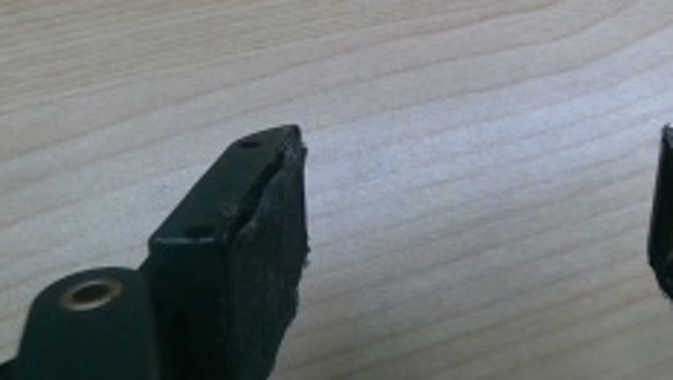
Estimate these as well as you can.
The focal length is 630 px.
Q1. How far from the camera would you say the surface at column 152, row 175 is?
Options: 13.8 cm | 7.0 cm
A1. 13.8 cm

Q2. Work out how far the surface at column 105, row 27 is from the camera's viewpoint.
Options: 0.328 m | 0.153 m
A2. 0.153 m

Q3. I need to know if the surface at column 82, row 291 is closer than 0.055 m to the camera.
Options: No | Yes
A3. No

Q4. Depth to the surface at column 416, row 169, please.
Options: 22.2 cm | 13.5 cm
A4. 13.5 cm

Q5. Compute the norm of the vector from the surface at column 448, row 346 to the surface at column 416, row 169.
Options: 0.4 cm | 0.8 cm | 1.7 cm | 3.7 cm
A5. 3.7 cm

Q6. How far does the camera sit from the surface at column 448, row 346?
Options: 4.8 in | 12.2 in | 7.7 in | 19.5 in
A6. 4.8 in

